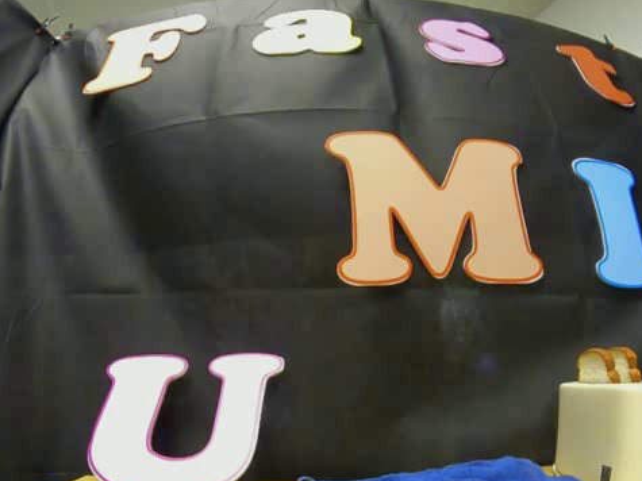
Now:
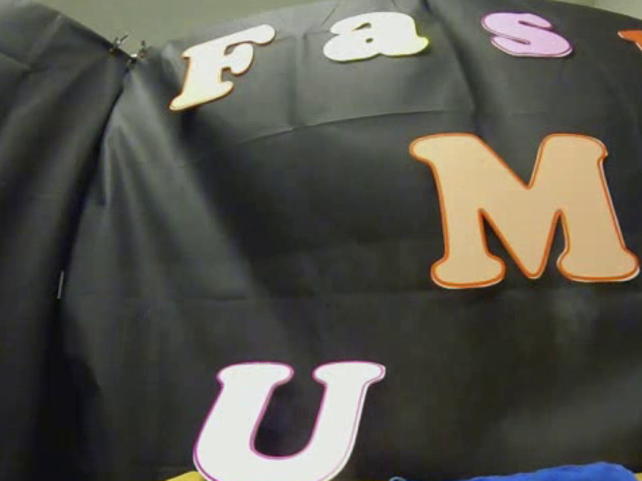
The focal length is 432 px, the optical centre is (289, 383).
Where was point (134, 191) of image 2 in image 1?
[32, 176]
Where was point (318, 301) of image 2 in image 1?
[216, 297]
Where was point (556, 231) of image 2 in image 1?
[464, 233]
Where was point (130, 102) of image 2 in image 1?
[43, 83]
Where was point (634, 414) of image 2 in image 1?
[534, 410]
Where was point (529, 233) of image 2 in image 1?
[438, 233]
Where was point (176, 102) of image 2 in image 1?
[90, 85]
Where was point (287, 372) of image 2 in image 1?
[181, 365]
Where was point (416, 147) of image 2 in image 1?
[333, 144]
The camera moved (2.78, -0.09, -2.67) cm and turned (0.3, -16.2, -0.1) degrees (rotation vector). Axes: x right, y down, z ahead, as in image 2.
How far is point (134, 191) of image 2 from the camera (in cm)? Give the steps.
Same point in image 1: (32, 176)
Lens distortion: too large to triangulate
Estimated depth: about 78.7 cm
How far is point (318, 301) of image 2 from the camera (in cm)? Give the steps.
Same point in image 1: (216, 297)
Lens distortion: too large to triangulate
Estimated depth: about 70.2 cm
